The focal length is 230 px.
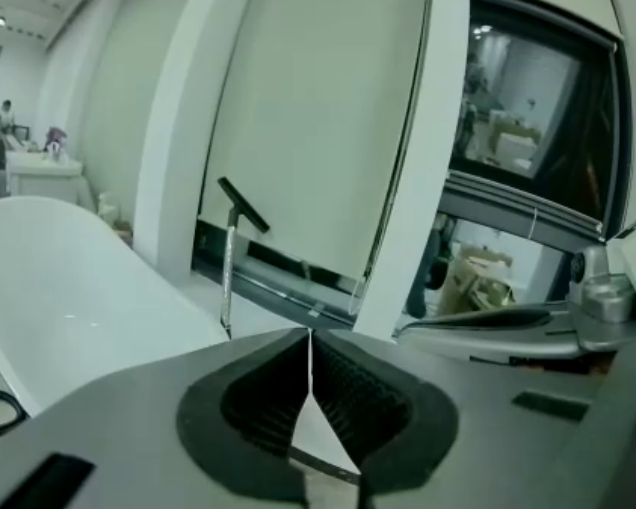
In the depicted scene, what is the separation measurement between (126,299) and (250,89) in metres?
0.991

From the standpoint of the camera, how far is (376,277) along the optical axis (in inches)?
20.25

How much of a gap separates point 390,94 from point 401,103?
46 mm

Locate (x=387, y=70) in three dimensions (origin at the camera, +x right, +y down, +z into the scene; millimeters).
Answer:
(231, -577, 568)

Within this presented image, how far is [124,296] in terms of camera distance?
0.757m

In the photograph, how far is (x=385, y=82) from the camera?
580mm

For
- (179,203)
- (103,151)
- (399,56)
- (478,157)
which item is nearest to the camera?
(399,56)

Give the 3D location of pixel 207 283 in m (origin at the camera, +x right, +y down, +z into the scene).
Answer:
(-0.534, 0.151, 1.049)

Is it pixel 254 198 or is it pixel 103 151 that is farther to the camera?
pixel 103 151

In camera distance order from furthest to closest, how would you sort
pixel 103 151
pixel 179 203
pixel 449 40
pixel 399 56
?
pixel 103 151
pixel 179 203
pixel 399 56
pixel 449 40

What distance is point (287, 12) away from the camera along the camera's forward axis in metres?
0.602

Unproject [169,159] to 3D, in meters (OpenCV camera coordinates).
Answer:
(-0.563, -0.347, 0.714)

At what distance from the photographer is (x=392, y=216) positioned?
47.6cm

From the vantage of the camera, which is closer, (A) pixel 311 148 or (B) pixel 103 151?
(A) pixel 311 148

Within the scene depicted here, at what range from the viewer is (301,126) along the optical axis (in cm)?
70.7

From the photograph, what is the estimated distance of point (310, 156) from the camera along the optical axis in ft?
2.368

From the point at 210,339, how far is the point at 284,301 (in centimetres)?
42.0

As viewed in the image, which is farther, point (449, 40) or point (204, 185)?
point (204, 185)

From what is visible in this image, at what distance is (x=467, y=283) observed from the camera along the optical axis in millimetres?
1719

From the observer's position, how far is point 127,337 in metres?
0.723

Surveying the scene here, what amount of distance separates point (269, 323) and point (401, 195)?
2.290 feet

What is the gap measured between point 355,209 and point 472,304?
1402mm

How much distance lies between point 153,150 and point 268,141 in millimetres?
481
